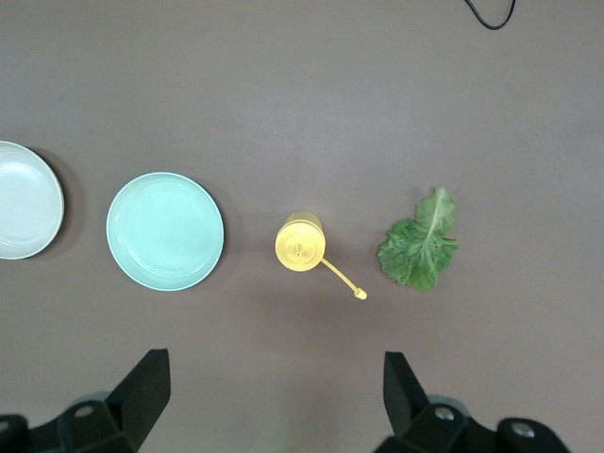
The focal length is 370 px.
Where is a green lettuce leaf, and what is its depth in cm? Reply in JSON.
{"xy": [420, 247], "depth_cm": 58.9}
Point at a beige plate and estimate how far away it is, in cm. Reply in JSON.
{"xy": [24, 198], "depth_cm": 61.6}
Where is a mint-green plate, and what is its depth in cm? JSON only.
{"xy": [165, 229], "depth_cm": 61.8}
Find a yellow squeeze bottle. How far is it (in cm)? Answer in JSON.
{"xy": [300, 241], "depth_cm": 44.4}
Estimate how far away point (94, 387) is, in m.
0.672
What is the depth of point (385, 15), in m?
0.564
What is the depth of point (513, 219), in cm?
59.5
